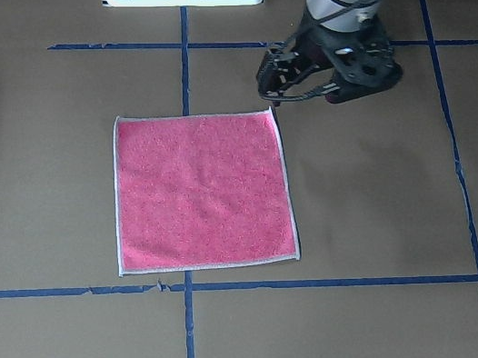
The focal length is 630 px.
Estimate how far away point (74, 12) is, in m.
1.015
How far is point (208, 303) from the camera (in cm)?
82.3
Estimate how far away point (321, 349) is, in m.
0.809
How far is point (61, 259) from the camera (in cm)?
84.4
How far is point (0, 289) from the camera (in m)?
0.821
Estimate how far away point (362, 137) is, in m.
0.941
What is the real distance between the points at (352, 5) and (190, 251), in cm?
51.3
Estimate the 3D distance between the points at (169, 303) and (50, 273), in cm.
16.3
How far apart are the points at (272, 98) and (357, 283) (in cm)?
31.3
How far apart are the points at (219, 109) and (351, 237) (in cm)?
27.8
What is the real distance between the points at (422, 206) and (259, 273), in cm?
25.6
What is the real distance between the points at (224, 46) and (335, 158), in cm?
25.9
